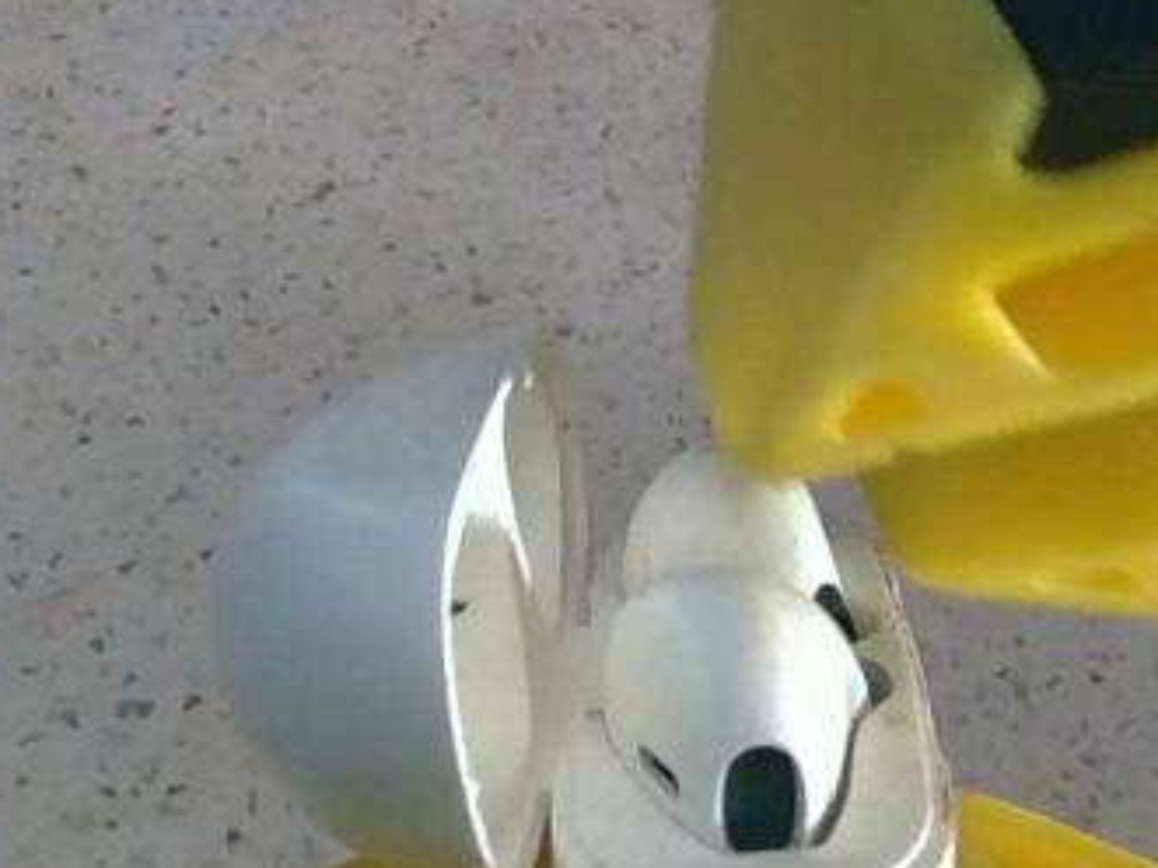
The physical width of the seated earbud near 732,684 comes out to 1.3 centimetres.
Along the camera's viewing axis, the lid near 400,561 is 6.2 centimetres out.
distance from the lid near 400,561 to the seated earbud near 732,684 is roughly 1.6 centimetres
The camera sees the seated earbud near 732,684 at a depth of 6.5 centimetres.
